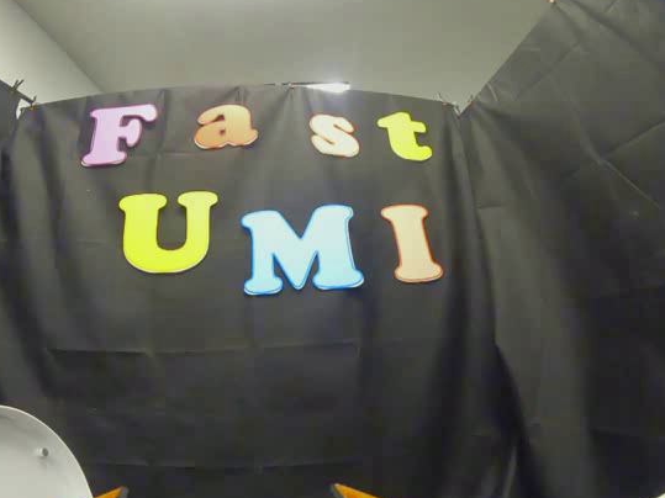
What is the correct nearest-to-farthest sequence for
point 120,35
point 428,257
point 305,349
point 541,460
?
point 541,460, point 305,349, point 428,257, point 120,35

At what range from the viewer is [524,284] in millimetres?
1121

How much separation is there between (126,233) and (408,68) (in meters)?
2.594

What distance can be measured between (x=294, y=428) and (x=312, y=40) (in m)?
2.880

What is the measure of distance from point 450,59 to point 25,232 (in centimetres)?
305.1

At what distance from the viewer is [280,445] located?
1.018 m

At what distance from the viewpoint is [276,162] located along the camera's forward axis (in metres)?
1.491

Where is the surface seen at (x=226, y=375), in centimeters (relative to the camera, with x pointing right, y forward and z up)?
(-30.0, 108.4, -41.7)

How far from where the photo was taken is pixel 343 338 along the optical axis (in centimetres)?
119.4

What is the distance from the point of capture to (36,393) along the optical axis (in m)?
0.893

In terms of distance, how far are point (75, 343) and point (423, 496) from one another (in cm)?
122.5

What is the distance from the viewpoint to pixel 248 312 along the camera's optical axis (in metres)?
1.189

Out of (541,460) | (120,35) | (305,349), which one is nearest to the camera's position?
(541,460)

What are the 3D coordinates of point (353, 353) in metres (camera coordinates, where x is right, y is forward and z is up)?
(0.070, 1.177, -0.352)

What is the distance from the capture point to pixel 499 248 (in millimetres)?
1267

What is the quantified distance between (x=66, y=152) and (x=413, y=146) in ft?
4.513

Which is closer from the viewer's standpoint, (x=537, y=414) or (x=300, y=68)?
(x=537, y=414)

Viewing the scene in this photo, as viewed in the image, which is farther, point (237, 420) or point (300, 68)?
point (300, 68)

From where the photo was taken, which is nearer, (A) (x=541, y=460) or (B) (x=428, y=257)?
(A) (x=541, y=460)

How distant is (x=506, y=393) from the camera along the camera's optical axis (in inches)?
41.20

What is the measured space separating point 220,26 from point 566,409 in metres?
3.165

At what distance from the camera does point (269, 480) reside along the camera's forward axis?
969 mm

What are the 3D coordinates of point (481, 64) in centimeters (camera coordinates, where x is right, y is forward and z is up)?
(125.9, 274.0, 170.9)
